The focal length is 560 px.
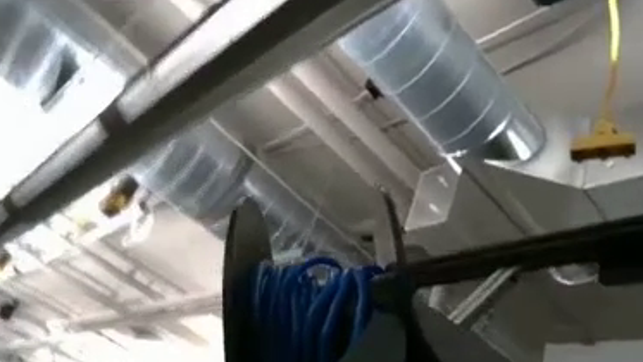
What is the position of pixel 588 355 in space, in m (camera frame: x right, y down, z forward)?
(1.768, 1.153, 3.503)

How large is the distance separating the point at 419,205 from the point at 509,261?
161.1 centimetres

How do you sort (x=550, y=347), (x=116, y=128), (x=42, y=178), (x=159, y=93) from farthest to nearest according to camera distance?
(x=550, y=347)
(x=42, y=178)
(x=116, y=128)
(x=159, y=93)

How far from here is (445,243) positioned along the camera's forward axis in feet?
7.109

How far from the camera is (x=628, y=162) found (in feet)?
5.270

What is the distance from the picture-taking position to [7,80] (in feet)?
7.951

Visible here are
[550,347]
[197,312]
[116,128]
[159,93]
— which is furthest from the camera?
[197,312]

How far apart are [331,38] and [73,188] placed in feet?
4.725

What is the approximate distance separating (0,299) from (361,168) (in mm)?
4811

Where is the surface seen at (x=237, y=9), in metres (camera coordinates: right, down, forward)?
(-0.182, -0.371, 1.270)

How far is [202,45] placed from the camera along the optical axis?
1390mm

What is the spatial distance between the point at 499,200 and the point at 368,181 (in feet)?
2.846

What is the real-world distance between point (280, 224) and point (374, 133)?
2.394ft

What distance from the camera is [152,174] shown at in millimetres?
2640

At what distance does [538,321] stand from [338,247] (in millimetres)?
1540

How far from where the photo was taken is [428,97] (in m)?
1.628

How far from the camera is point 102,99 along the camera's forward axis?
7.725 feet

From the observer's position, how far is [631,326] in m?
3.249

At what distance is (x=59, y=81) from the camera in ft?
7.940

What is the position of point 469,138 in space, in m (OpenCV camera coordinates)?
(0.453, -0.127, 1.702)

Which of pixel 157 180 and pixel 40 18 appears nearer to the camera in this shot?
pixel 40 18

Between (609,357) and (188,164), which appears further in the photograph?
(609,357)

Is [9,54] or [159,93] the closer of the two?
[159,93]
